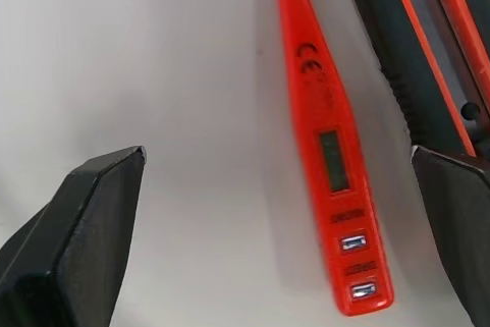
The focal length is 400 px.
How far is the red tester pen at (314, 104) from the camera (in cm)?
10.5
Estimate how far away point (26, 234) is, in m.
0.065
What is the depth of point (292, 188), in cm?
11.9
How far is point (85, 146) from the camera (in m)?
0.117
